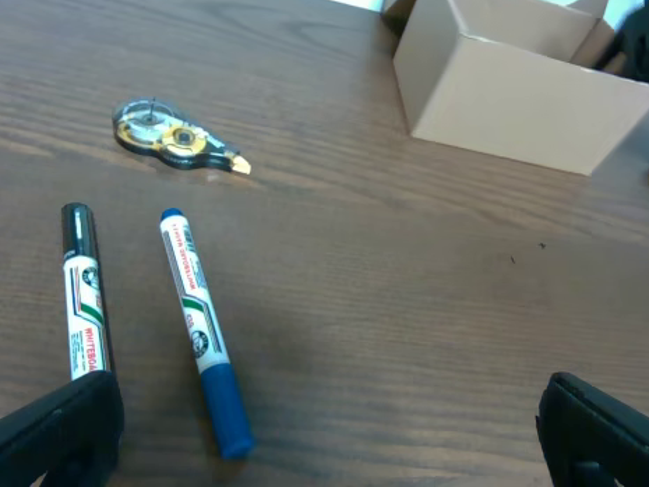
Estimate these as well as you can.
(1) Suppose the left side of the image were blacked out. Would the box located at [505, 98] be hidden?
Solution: No.
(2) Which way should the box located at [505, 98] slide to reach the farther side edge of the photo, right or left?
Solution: Left.
